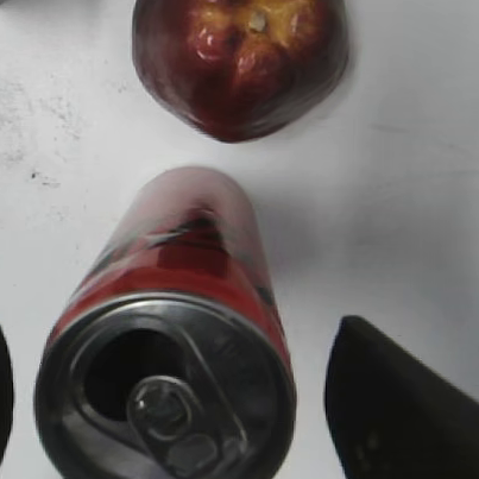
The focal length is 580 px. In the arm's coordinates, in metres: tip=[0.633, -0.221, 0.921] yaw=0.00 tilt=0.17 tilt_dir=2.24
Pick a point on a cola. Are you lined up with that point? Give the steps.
Cola: pixel (169, 394)
Going straight down, the gripper lands at: (171, 369)
Error right in the picture ~ 0.000 m
Error up in the picture ~ -0.004 m
Picture right, in the arm's axes = (cos(yaw), sin(yaw)) = (cos(0.00), sin(0.00)) = (1.000, 0.000)
Picture up, in the arm's axes = (-sin(yaw), cos(yaw)) = (0.000, 1.000)
Move = error right * picture right + error up * picture up = 0.000 * (1.000, 0.000) + (-0.004) * (0.000, 1.000) = (0.000, -0.004) m
Goal = tip + move = (0.633, -0.221) + (0.000, -0.004) = (0.633, -0.225) m
Distance to move = sqrt(0.000**2 + (-0.004)**2) = 0.004 m
Lined up (within 0.02 m)? 0.004 < 0.02, so yes
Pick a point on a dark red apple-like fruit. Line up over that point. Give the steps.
Dark red apple-like fruit: pixel (240, 49)
Going straight down, the gripper lands at: (171, 369)
Error right in the picture ~ 0.013 m
Error up in the picture ~ 0.065 m
Picture right, in the arm's axes = (cos(yaw), sin(yaw)) = (cos(0.00), sin(0.00)) = (1.000, 0.000)
Picture up, in the arm's axes = (-sin(yaw), cos(yaw)) = (0.000, 1.000)
Move = error right * picture right + error up * picture up = 0.013 * (1.000, 0.000) + 0.065 * (0.000, 1.000) = (0.013, 0.065) m
Goal = tip + move = (0.633, -0.221) + (0.013, 0.065) = (0.646, -0.156) m
Distance to move = sqrt(0.013**2 + 0.065**2) = 0.066 m
Lined up before the move (within 0.02 m)? 0.066 >= 0.02, so no
